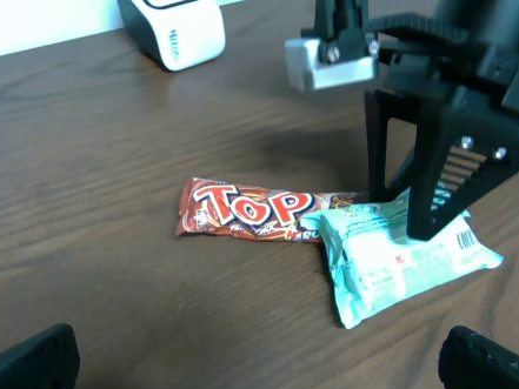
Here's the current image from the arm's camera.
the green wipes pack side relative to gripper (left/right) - right
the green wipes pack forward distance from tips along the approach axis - 13.0 cm
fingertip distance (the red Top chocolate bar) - 18.3 cm
